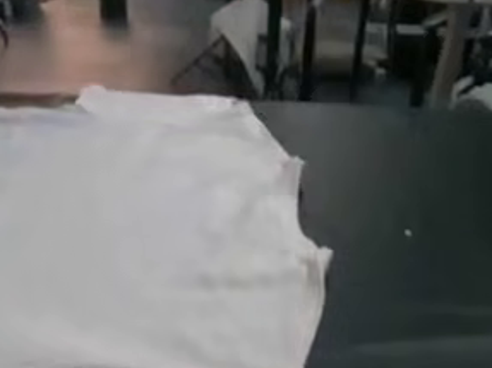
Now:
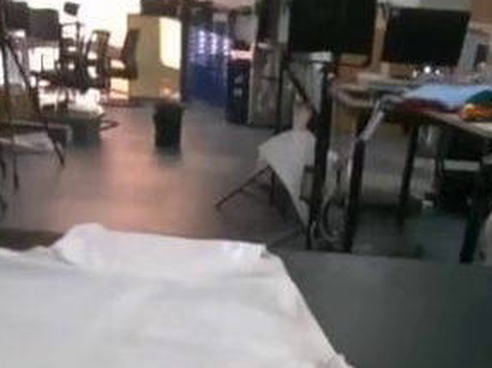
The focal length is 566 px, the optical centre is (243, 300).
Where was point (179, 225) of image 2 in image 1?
hidden
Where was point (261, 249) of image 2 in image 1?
[230, 100]
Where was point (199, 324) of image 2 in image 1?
[193, 149]
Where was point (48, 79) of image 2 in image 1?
out of view
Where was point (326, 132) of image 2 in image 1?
out of view
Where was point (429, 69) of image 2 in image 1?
out of view
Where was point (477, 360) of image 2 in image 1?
[380, 163]
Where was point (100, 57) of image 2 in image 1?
out of view
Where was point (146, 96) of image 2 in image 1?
out of view
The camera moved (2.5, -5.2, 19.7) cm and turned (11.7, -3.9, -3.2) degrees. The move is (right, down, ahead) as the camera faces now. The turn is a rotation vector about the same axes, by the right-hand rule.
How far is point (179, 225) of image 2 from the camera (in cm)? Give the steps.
Match in image 1: hidden, so can't triangulate
Depth: about 307.7 cm
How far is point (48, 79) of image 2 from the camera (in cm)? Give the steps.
Match in image 1: out of view, so can't triangulate
Depth: about 531.7 cm
